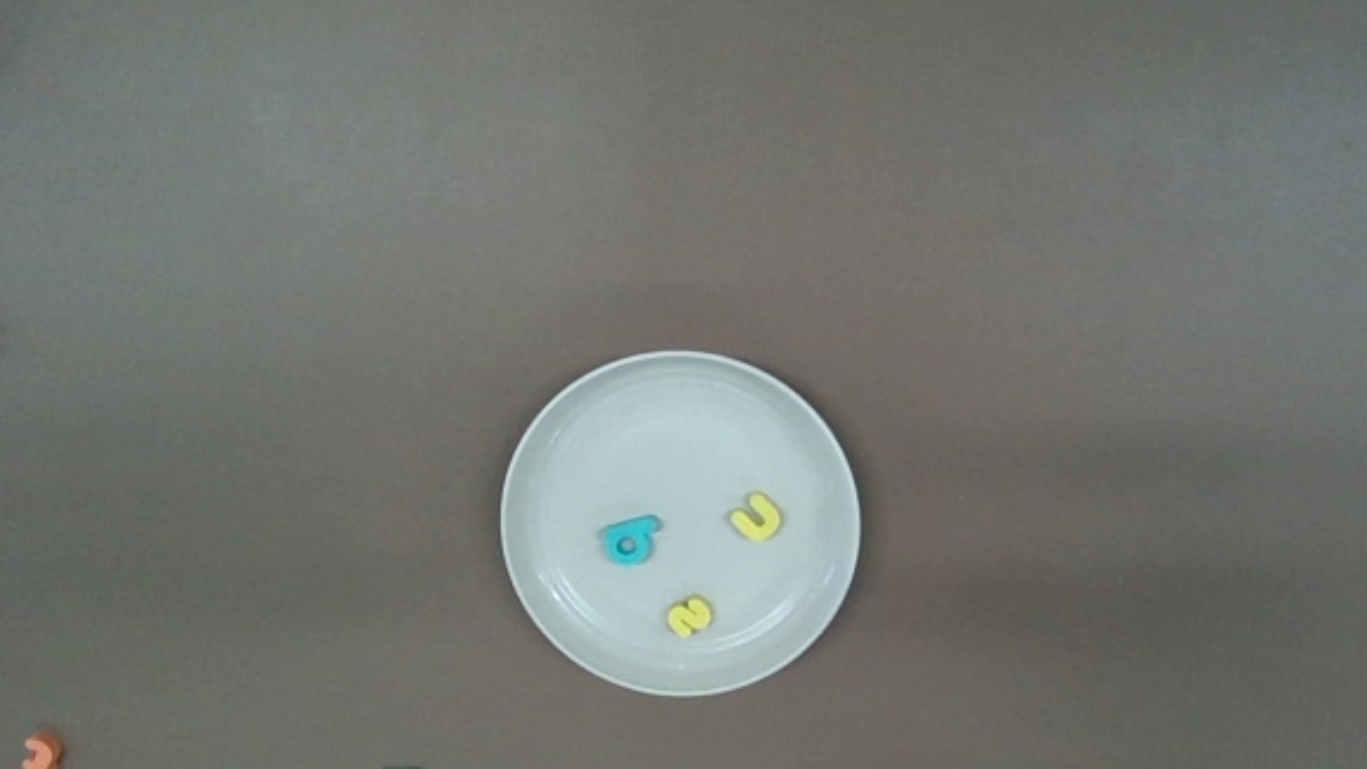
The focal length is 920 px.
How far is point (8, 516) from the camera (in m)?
0.54
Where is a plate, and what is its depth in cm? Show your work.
Pixel: (677, 499)
Edge pixels: (501, 523), (857, 523)
Size in pixels = 857 - 501 = 356 px
Physical size: about 19.8 cm
Distance = focal length * physical size / size in pixels = 920 * 19.8 / 356 = 51.2 cm
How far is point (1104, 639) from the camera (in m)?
0.55
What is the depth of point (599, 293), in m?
0.51
